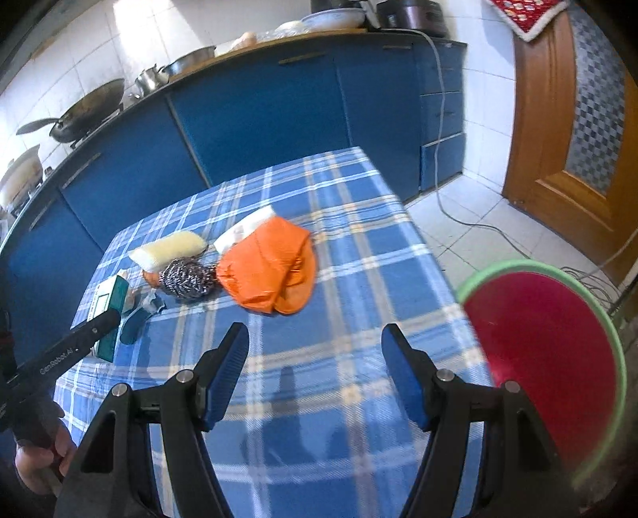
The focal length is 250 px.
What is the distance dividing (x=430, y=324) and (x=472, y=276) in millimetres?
83

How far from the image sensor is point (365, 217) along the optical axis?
25.2 cm

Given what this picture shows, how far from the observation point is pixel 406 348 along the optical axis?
0.299 feet

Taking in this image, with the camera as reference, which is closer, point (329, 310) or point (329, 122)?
point (329, 310)

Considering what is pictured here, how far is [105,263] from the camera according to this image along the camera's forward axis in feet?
1.18

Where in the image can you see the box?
(116, 294)

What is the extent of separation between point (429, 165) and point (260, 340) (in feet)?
3.74

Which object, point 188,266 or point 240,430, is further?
point 188,266

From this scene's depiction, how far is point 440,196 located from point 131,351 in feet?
4.30

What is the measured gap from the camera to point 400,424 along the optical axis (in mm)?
118

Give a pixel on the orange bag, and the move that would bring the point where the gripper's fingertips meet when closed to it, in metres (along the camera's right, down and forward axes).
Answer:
(267,267), offset (-0.042, -0.033, 0.073)

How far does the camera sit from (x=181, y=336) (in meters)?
0.20

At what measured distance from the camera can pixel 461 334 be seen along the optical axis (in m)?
0.14

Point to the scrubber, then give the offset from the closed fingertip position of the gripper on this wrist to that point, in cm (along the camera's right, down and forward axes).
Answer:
(187, 276), offset (-12.3, -2.4, 7.9)

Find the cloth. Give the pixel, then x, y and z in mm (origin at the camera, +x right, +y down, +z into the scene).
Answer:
(359, 259), at (38, -4, 215)

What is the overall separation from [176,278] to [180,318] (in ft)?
0.15

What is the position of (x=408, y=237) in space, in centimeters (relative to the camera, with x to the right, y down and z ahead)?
(8.7, -2.4, 21.9)

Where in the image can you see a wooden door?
[566, 119]

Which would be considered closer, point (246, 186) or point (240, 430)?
point (240, 430)

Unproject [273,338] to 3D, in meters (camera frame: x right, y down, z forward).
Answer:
(-0.033, 0.058, 0.182)

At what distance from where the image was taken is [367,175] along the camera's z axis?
0.31 m

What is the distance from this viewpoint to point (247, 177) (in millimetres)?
396

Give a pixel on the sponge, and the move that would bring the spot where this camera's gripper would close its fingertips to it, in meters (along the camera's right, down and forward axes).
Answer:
(167,248), offset (-0.169, -0.053, 0.111)
